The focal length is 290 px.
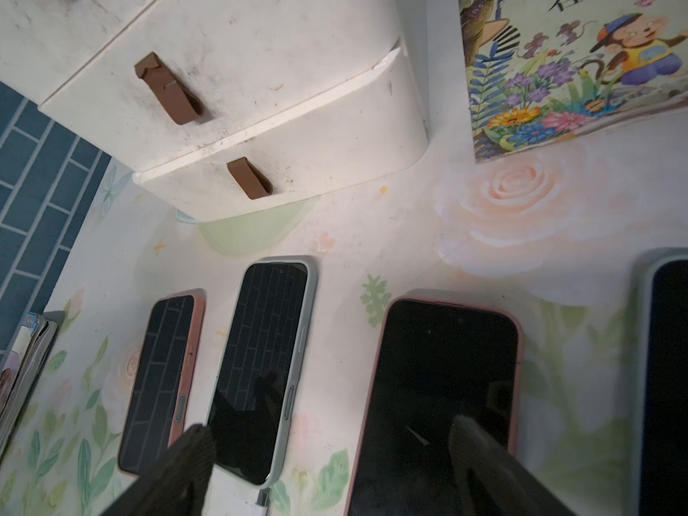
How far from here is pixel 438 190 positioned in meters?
0.21

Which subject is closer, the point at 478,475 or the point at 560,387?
the point at 478,475

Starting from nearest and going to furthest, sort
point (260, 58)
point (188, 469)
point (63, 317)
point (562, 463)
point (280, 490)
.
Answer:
point (188, 469) < point (562, 463) < point (260, 58) < point (280, 490) < point (63, 317)

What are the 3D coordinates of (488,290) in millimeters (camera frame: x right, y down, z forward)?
(84, 18, 176)

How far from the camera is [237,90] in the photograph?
179mm

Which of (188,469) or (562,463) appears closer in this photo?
(188,469)

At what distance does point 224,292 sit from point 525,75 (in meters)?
0.29

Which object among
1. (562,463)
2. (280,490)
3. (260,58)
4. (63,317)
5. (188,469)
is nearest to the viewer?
(188,469)

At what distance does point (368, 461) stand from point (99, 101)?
278 mm

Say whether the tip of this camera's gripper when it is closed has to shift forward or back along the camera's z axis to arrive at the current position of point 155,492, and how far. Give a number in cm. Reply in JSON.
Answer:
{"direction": "back", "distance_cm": 3.2}

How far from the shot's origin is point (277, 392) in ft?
0.66

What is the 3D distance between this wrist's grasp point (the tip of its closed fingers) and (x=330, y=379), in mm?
107

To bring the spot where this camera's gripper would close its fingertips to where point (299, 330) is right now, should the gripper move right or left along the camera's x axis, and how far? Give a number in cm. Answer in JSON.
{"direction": "left", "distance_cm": 2.7}

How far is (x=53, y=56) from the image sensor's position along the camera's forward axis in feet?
0.54

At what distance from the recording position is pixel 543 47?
0.22 meters

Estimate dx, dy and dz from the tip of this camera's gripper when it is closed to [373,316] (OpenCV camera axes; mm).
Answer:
(26, -16, 108)

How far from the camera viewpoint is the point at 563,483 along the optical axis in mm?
134

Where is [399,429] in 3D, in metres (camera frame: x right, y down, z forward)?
(0.030, 0.090, 0.162)

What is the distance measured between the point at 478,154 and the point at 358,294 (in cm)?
12.3

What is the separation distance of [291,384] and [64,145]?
0.64 meters

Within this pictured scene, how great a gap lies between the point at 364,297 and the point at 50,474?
1.352ft

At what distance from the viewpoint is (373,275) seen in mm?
212

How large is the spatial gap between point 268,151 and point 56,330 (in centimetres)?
47.4

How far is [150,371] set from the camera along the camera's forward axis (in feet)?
0.86

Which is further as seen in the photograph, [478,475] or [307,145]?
[307,145]

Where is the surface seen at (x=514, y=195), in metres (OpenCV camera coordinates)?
(0.105, -0.036, 0.190)

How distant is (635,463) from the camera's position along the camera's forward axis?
0.404 ft
